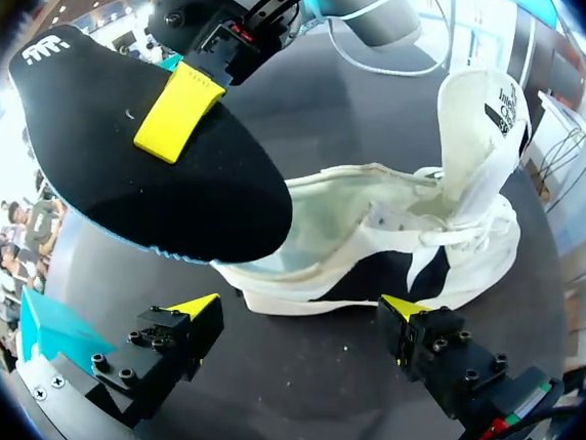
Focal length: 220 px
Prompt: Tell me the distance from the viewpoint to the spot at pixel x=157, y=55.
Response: 2.523 meters

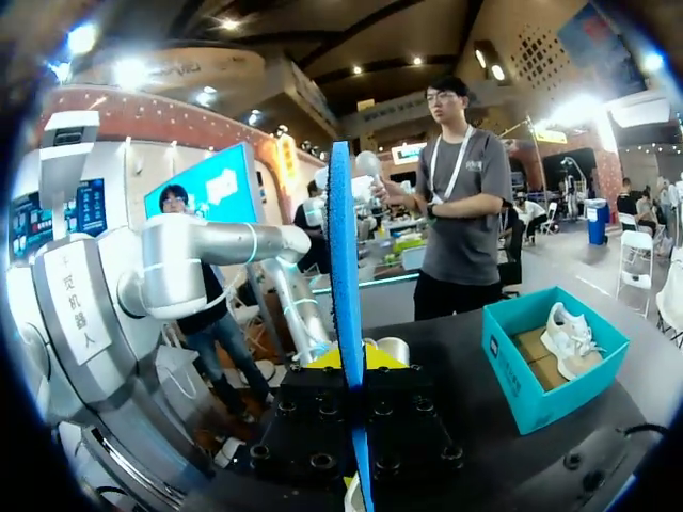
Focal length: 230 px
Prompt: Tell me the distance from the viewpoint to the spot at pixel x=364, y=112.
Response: 5.673 meters

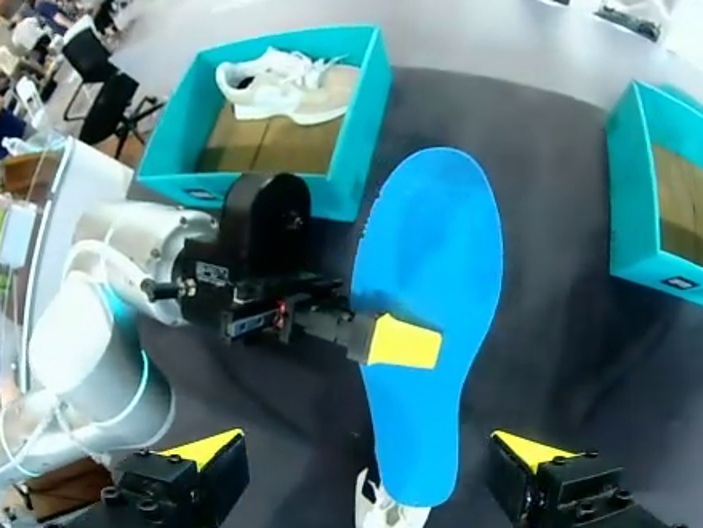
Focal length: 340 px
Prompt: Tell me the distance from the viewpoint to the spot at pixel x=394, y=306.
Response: 0.195 meters

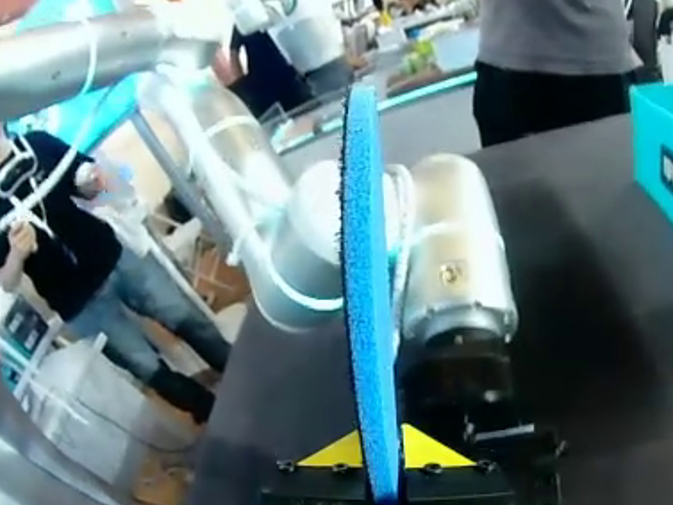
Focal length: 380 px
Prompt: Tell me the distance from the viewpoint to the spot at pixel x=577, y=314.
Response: 0.320 meters

